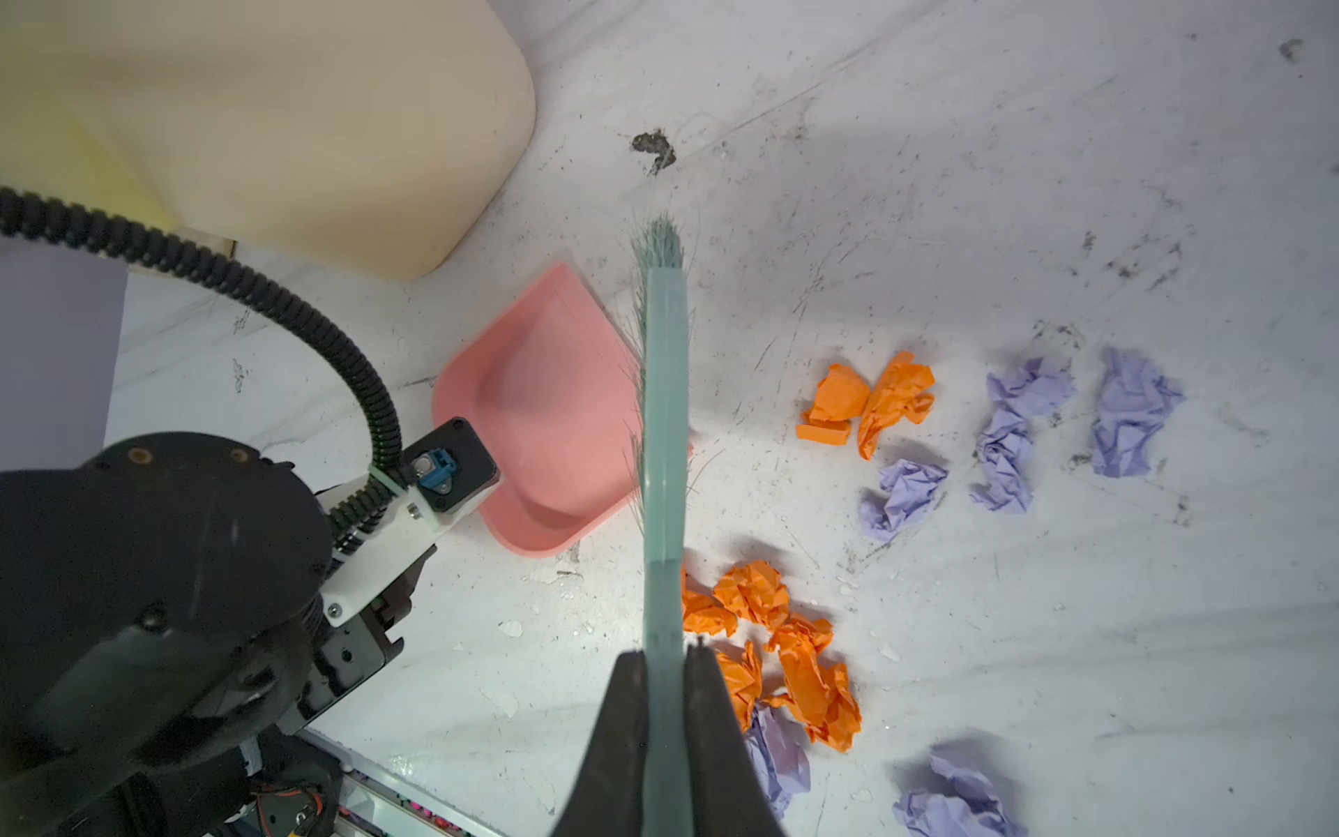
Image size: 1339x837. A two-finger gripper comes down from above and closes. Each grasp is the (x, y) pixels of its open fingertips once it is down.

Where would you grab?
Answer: [[1098, 505], [1151, 330]]

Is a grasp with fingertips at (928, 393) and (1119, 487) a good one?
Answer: No

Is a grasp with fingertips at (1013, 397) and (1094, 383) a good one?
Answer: No

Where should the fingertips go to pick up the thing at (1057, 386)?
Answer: [[1004, 342], [1034, 535]]

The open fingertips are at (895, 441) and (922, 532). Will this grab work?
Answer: Yes

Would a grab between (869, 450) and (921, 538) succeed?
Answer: Yes

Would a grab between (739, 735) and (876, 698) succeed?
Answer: Yes

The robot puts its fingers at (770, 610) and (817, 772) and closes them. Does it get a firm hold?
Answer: No

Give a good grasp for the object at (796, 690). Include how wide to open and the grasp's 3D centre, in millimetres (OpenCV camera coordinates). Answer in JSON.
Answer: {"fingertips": [[729, 715], [859, 641]], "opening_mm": 84, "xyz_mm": [72, 141, 258]}

